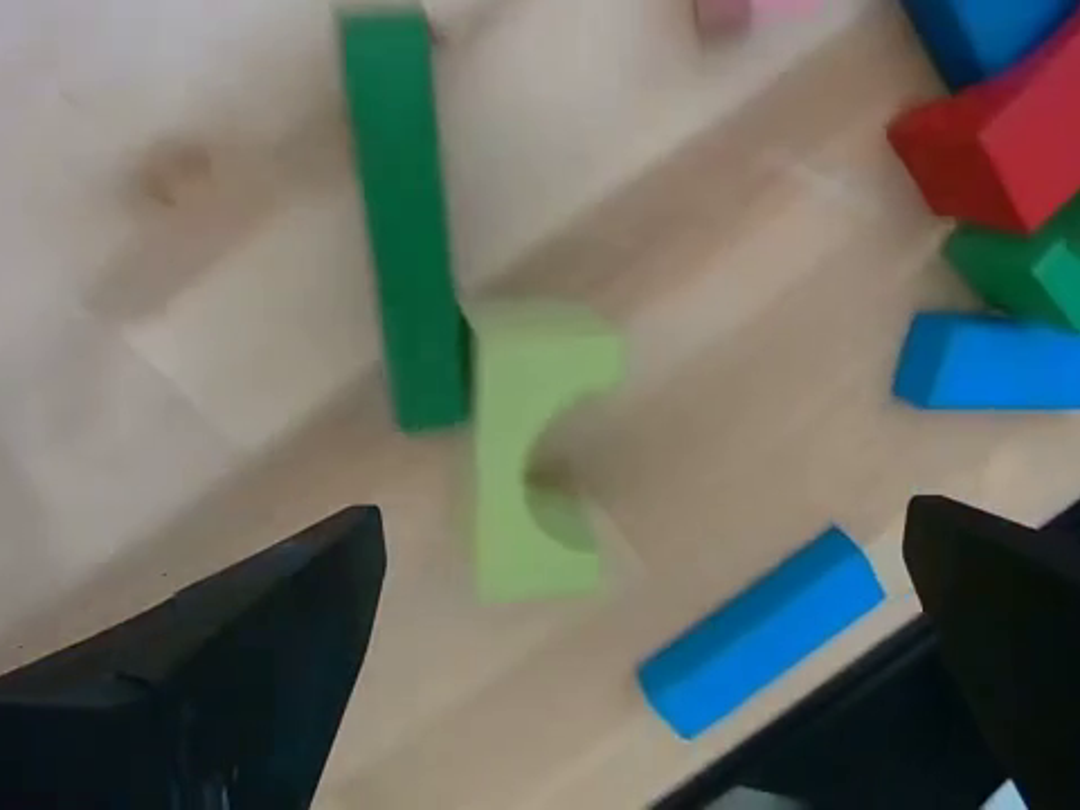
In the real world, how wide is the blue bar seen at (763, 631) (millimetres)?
27 millimetres
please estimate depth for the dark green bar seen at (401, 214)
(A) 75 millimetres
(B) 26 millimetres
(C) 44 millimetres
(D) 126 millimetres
(D)
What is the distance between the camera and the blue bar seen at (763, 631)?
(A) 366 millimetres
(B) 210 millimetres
(B)
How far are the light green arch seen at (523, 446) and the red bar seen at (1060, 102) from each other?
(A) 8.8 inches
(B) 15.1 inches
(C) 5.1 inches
(C)
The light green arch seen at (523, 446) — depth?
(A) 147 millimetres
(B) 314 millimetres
(A)
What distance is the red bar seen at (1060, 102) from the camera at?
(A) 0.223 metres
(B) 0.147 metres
(B)
